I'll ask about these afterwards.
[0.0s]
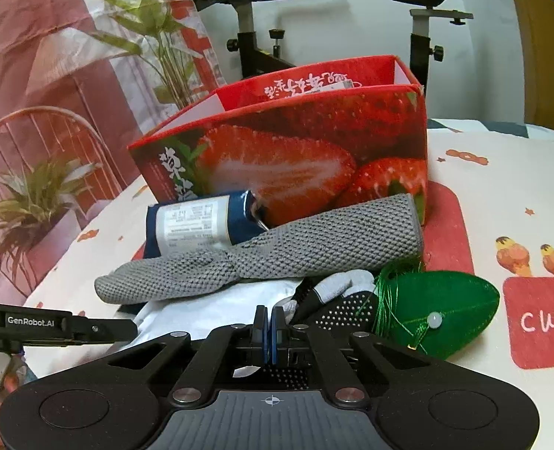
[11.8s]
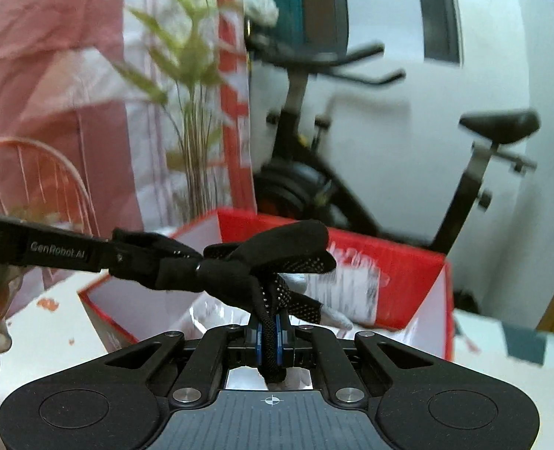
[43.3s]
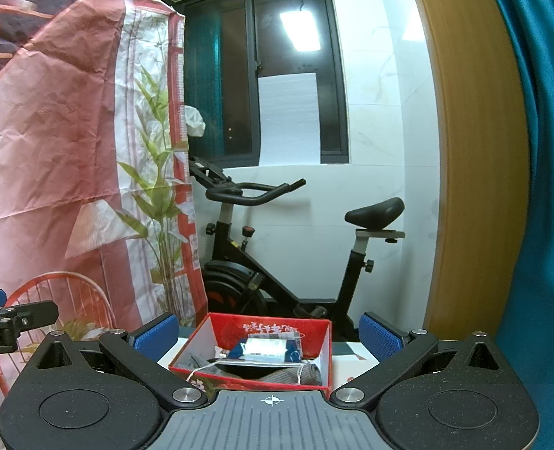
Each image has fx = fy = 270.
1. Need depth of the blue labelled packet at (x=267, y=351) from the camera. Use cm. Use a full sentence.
The range from the camera to the blue labelled packet at (x=267, y=351) is 56.3 cm.
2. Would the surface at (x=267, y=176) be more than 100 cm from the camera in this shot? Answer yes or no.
yes
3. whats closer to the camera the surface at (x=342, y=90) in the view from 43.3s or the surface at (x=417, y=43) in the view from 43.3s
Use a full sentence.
Of the surface at (x=342, y=90) in the view from 43.3s and the surface at (x=417, y=43) in the view from 43.3s, the one in front from the camera's view is the surface at (x=417, y=43) in the view from 43.3s.
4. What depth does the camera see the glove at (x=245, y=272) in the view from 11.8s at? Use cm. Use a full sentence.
The glove at (x=245, y=272) in the view from 11.8s has a depth from the camera of 15.5 cm.
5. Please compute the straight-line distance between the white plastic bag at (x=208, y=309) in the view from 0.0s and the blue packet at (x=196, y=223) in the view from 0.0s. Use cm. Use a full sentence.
The distance from the white plastic bag at (x=208, y=309) in the view from 0.0s to the blue packet at (x=196, y=223) in the view from 0.0s is 10.0 cm.
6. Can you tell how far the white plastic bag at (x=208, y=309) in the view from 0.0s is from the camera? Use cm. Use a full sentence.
The distance between the lens and the white plastic bag at (x=208, y=309) in the view from 0.0s is 18.4 cm.
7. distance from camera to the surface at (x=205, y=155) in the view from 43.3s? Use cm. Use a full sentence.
The depth of the surface at (x=205, y=155) in the view from 43.3s is 162.3 cm.
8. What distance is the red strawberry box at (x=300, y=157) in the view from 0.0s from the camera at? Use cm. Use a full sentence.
Looking through the camera, the red strawberry box at (x=300, y=157) in the view from 0.0s is about 22.6 cm away.
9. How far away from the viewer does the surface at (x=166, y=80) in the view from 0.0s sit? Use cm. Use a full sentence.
The surface at (x=166, y=80) in the view from 0.0s appears at a camera distance of 64.3 cm.
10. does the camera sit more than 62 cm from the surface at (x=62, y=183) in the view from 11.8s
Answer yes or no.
no
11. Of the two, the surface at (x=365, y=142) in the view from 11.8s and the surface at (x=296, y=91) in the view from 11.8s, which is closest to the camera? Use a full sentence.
Measured from the camera, the closer of the surface at (x=365, y=142) in the view from 11.8s and the surface at (x=296, y=91) in the view from 11.8s is the surface at (x=296, y=91) in the view from 11.8s.
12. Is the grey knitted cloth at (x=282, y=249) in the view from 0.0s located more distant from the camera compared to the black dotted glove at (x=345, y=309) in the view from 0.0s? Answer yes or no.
yes
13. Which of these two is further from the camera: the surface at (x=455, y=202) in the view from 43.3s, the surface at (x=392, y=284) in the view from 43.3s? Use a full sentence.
Out of the surface at (x=455, y=202) in the view from 43.3s and the surface at (x=392, y=284) in the view from 43.3s, the one further from the camera is the surface at (x=392, y=284) in the view from 43.3s.
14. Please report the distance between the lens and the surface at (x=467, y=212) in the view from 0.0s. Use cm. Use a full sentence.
The picture puts the surface at (x=467, y=212) in the view from 0.0s at a depth of 22.4 cm.
